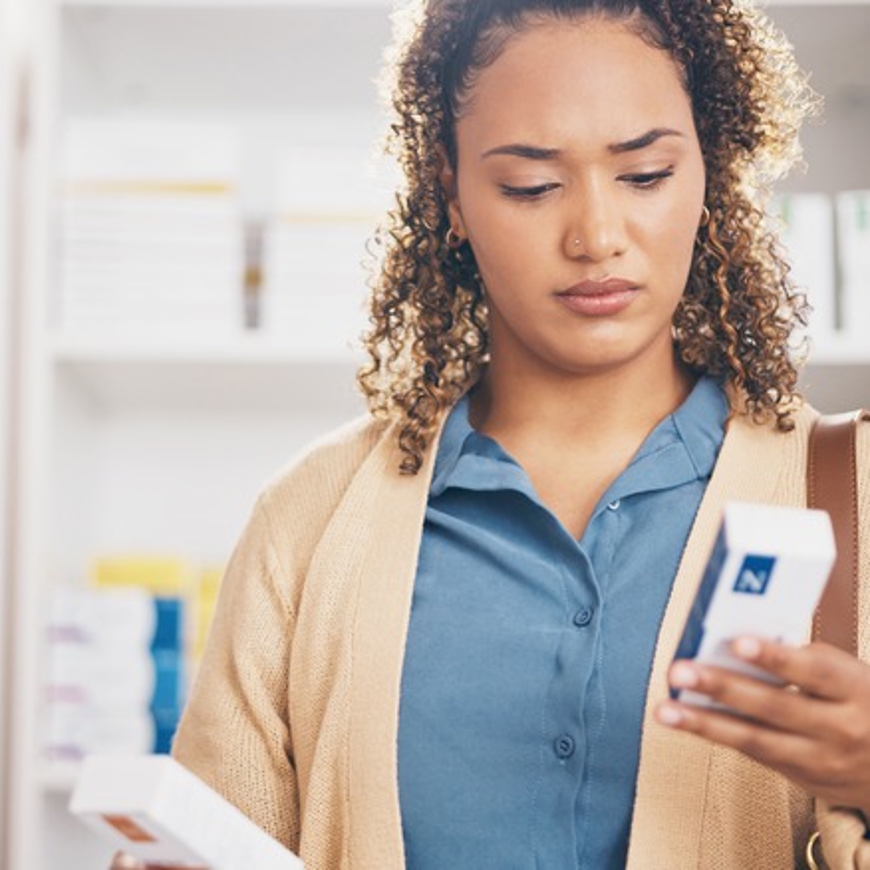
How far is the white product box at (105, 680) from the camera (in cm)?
284.2
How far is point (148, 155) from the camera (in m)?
2.945
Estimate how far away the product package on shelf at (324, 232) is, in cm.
293.8
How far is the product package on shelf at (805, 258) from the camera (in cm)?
287.3
